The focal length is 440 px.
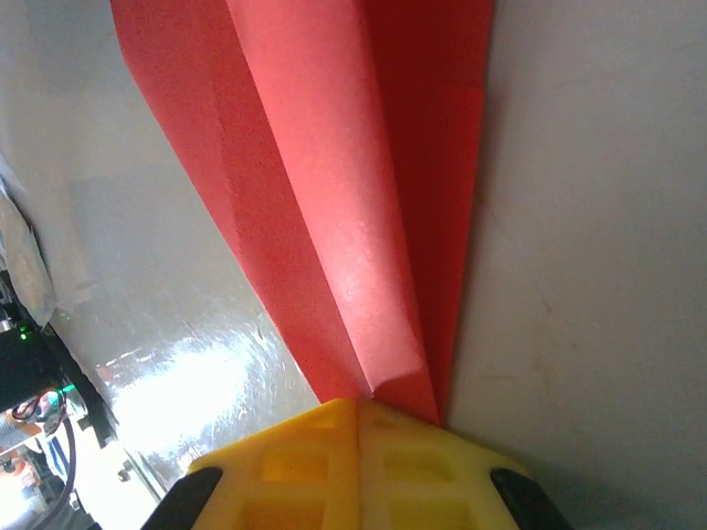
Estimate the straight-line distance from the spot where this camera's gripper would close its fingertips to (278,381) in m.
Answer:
0.03

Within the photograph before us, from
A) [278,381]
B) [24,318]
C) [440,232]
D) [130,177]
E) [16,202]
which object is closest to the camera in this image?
[440,232]

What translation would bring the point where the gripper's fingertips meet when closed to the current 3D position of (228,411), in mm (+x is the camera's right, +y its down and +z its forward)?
(-44, 17, 56)

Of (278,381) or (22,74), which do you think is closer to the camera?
(278,381)

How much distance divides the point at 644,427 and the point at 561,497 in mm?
20

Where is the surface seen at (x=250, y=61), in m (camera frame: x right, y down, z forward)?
(-0.017, -0.035, 0.074)

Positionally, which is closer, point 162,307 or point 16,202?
point 162,307

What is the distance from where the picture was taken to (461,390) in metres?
0.07

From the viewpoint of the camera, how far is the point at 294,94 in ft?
0.23

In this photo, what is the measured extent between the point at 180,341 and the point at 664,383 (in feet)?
0.48

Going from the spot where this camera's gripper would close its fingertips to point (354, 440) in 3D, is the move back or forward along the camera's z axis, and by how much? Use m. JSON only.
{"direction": "back", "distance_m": 0.022}

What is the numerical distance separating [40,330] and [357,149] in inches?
15.71

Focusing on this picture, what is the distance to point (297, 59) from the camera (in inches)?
2.59

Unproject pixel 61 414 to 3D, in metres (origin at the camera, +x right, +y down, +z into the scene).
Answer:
(-0.247, 0.127, 0.365)

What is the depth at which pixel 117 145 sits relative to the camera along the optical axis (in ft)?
0.44

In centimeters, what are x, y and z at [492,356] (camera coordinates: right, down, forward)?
(2.1, 1.4, 6.6)

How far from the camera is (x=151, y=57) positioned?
0.10 metres

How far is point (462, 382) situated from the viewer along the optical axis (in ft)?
0.24

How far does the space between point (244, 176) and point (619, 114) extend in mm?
66

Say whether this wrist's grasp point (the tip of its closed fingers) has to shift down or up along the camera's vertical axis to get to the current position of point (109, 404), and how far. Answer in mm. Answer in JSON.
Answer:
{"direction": "down", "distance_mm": 64}

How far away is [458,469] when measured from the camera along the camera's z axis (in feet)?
0.21

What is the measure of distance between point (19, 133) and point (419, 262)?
23.6cm

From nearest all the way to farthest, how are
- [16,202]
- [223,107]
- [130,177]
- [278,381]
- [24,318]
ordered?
[223,107]
[278,381]
[130,177]
[16,202]
[24,318]

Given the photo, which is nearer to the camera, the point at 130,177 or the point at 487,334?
the point at 487,334

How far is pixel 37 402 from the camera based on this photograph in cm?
36.9

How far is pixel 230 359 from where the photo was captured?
13.3 centimetres

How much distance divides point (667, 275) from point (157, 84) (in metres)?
0.10
